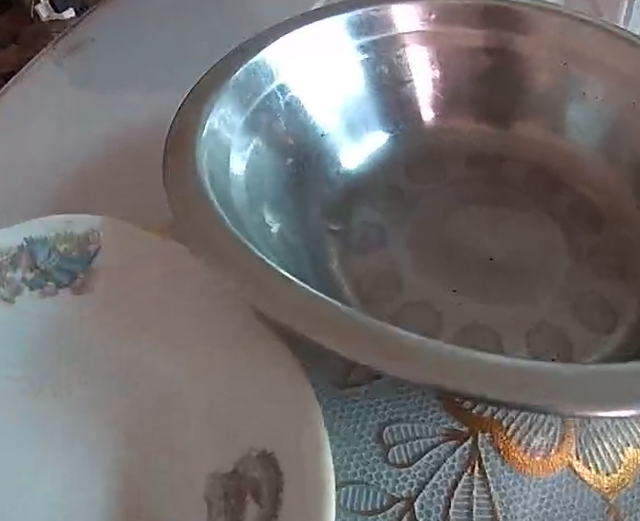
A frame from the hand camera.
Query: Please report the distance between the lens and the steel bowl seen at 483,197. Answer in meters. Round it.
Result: Somewhere near 0.19 meters.
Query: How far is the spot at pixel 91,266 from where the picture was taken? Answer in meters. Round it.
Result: Close to 0.15 meters.
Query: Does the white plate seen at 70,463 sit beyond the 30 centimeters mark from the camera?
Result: Nope
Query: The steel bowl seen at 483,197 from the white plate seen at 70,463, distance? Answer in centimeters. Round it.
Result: About 15 centimeters apart.
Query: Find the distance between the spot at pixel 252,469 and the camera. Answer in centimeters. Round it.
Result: Its depth is about 10 centimeters.
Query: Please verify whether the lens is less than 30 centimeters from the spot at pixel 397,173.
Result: Yep
